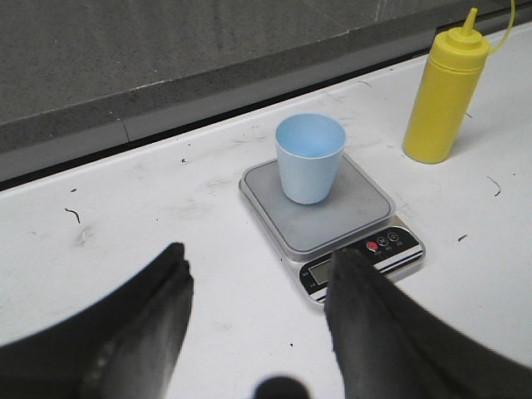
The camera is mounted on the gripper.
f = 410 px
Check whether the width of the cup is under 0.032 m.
No.
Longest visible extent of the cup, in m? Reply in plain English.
Estimated 0.098 m.
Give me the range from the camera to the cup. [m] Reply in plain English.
The camera is 0.461 m from the cup.
